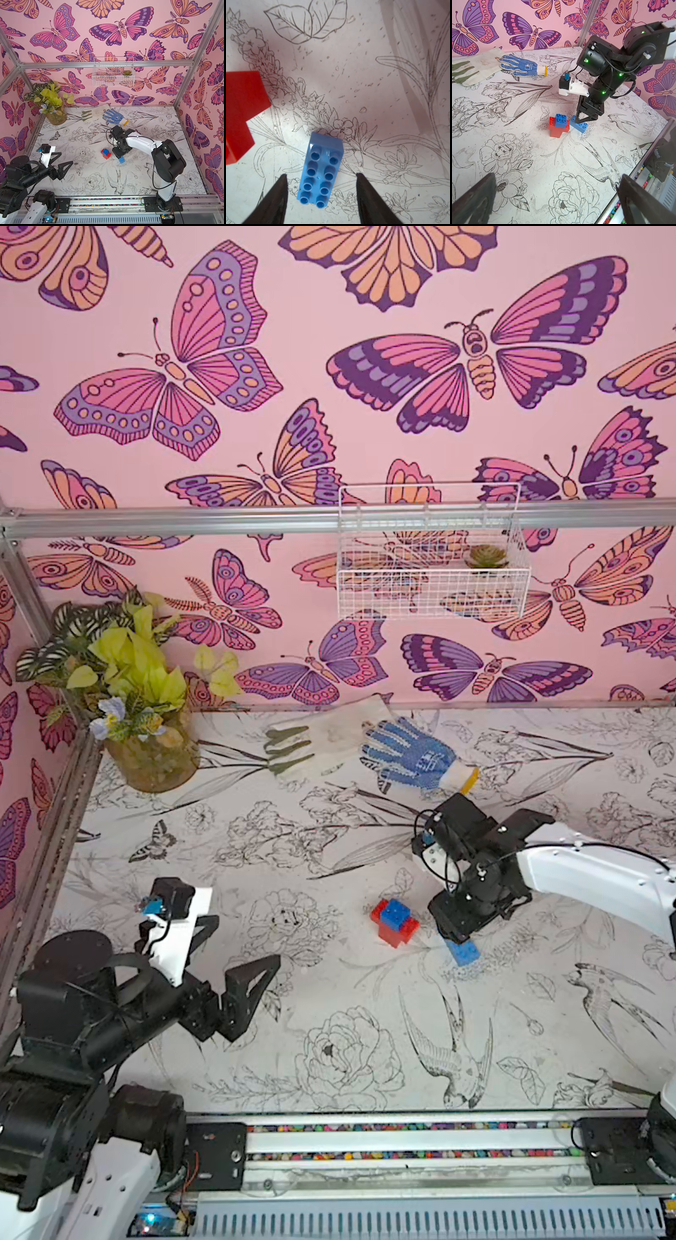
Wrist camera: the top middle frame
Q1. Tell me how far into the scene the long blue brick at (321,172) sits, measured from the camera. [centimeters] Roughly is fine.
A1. Depth: 11 centimetres.

